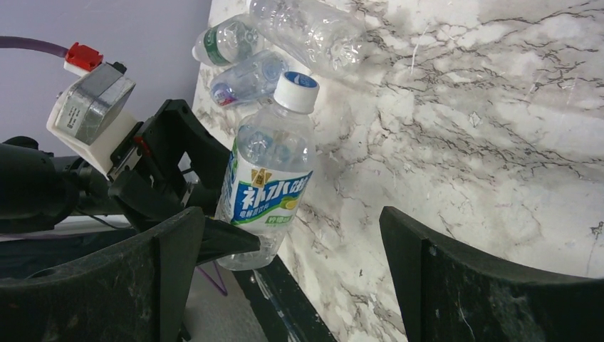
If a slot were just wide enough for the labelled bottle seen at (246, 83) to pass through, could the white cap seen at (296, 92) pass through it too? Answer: Yes.
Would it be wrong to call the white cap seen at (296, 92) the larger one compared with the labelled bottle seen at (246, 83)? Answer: Yes.
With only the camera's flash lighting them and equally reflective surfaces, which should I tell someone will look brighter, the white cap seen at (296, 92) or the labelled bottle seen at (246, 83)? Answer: The white cap.
